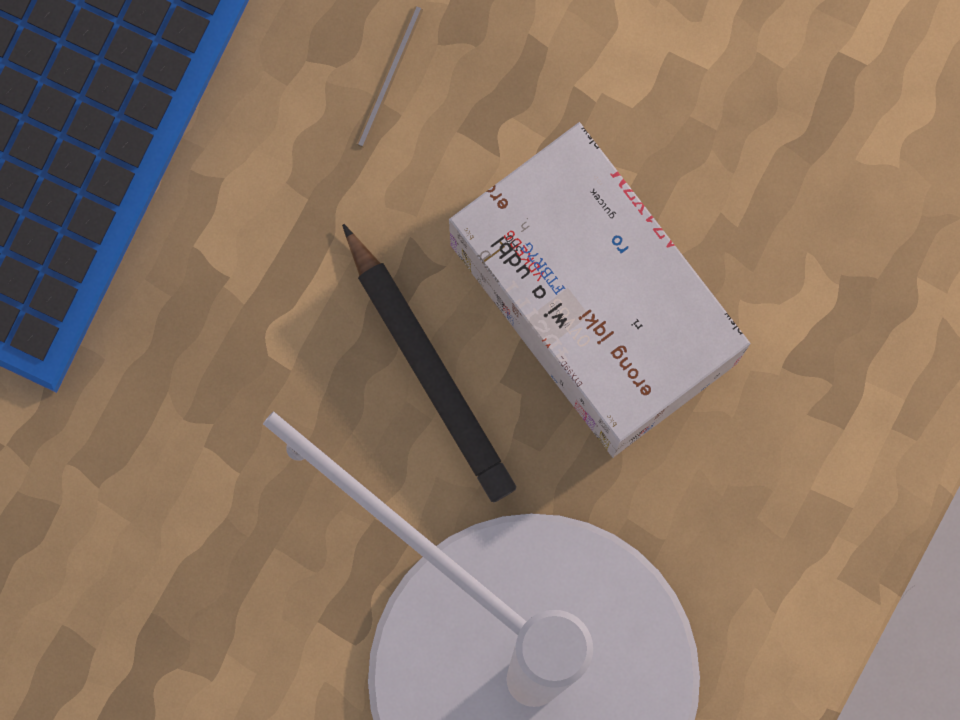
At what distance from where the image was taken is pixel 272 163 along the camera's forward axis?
1460mm

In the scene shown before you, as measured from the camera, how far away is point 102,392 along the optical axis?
1448mm

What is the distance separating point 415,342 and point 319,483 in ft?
0.248

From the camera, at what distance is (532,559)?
1.425m

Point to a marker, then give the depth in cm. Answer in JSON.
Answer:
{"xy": [431, 371], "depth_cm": 143.6}

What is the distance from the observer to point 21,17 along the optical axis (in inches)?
57.13

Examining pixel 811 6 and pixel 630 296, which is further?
pixel 811 6

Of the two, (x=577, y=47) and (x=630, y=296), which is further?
(x=577, y=47)

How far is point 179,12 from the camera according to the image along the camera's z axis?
1.451 meters

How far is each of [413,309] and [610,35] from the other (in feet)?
0.499

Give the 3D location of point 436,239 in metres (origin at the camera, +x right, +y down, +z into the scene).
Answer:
(-0.019, -0.054, 1.456)

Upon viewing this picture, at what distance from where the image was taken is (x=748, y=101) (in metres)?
1.463

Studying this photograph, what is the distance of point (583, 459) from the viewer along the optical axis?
1.444 m

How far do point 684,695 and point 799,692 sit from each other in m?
0.053

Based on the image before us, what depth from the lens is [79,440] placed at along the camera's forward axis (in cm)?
144.5

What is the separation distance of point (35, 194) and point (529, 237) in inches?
8.94

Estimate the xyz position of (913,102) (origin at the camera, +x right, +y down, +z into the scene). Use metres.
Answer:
(0.194, -0.115, 1.463)
